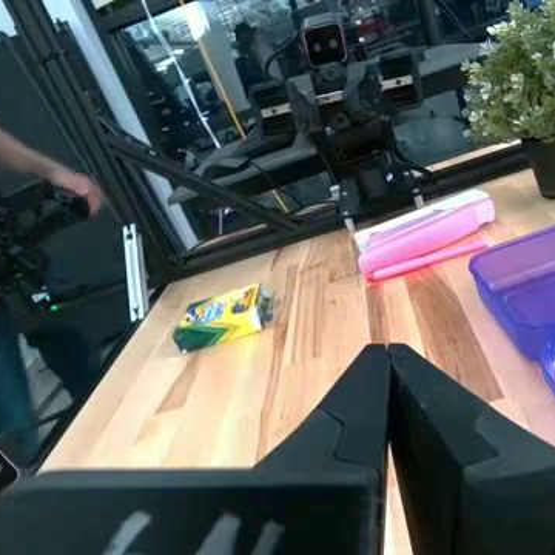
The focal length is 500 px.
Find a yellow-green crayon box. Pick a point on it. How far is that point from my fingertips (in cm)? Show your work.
Where the fingertips would meet: pixel (392, 361), depth ≈ 10.9 cm
Yellow-green crayon box: pixel (227, 316), depth ≈ 55.1 cm
Ahead = object depth − fingertip depth = 55.1 − 10.9 = 44.2 cm
Right of the fingertips ≈ -14.0 cm
Down from the fingertips ≈ 2.6 cm
Straight-line distance = √(ahead² + right² + down²) = √(44.2² + (-14.0)² + 2.6²) = 46.4 cm
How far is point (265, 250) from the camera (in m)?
0.772
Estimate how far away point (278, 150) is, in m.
1.177
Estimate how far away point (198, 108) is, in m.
3.582
